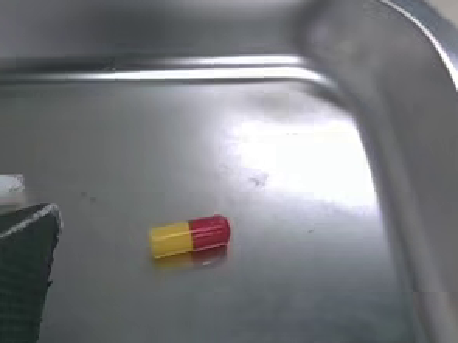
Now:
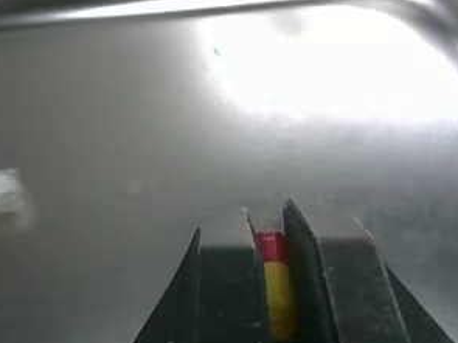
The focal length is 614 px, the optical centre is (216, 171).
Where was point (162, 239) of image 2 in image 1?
[117, 228]
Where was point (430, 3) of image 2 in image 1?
[333, 87]
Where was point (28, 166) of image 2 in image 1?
[34, 175]
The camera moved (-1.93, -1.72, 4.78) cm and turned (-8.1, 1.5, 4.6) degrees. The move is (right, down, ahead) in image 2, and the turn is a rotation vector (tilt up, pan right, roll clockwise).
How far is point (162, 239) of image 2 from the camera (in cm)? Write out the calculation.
In image 1: (117, 228)
Lens distortion: small
Corrected for the turn = (117, 228) rotated by (8.1, -1.5, -4.6) degrees = (102, 150)
Parallax in y = 150 - 239 = -89 px
Pixels from centre = 150 - 171 = -21 px
Depth = (focal length * move down - pixels from centre * move ahead) / parallax = (614 * (-1.72) - (-21) * 4.78) / (-89) = (-1056.08 - (-100.38)) / (-89) = -955.7 / (-89) = 10.7 cm
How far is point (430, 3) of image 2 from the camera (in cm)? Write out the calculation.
In image 1: (333, 87)
Lens distortion: small
Corrected for the turn = (333, 87) rotated by (8.1, -1.5, -4.6) degrees = (309, -12)
Parallax in x = 309 - 430 = -121 px
Pixels from centre = 309 - 216 = 93 px
Depth = (focal length * move right - pixels from centre * move ahead) / parallax = (614 * (-1.93) - 93 * 4.78) / (-121) = (-1185.02 - 444.54) / (-121) = -1629.56 / (-121) = 13.5 cm
